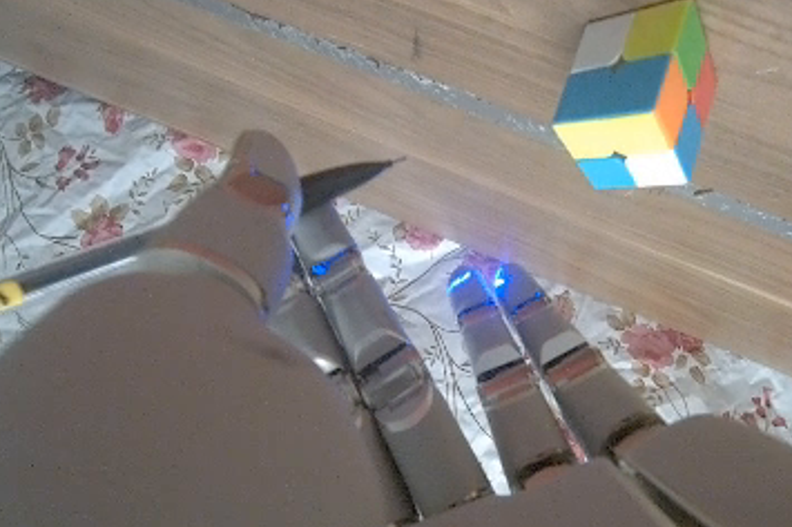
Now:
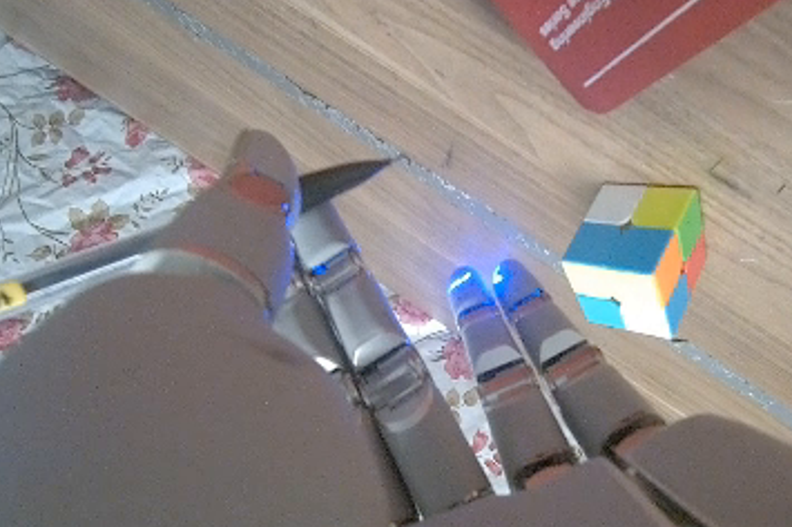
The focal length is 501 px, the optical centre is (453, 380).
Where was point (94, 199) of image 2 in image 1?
[91, 196]
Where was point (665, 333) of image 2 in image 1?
[682, 181]
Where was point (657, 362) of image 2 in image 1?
[681, 224]
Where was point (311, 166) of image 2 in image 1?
[284, 102]
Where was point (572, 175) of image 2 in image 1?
[550, 24]
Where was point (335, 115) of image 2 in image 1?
[291, 32]
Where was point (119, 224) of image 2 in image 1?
[120, 215]
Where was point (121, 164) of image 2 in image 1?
[107, 153]
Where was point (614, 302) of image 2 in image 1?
[619, 157]
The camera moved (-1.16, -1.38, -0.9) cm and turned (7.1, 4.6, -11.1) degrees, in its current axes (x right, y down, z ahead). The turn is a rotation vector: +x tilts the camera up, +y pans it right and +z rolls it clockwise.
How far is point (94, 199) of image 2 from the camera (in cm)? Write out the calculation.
Same point in image 1: (91, 196)
Lens distortion: small, but non-square pixels can throw off triangulation
Depth ~ 58.2 cm
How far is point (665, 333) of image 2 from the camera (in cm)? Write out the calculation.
Same point in image 1: (682, 181)
Lens distortion: small, but non-square pixels can throw off triangulation
Depth ~ 25.2 cm
